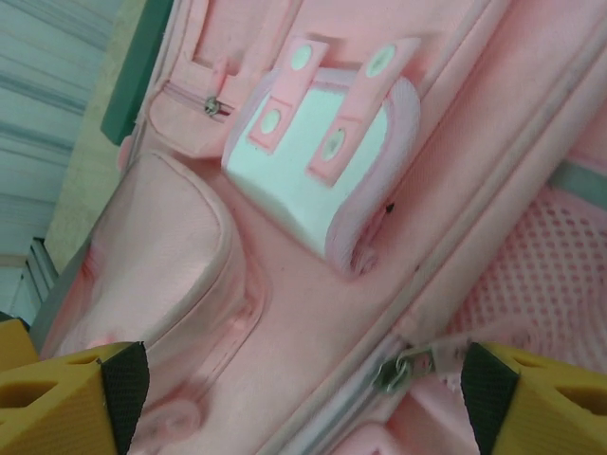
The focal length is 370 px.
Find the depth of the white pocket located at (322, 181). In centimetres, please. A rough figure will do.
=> 14 centimetres
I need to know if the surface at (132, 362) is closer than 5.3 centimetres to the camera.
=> nope
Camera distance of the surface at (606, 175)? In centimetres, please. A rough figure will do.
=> 11 centimetres
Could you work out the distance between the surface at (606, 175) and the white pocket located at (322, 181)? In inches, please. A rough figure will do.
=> 3 inches
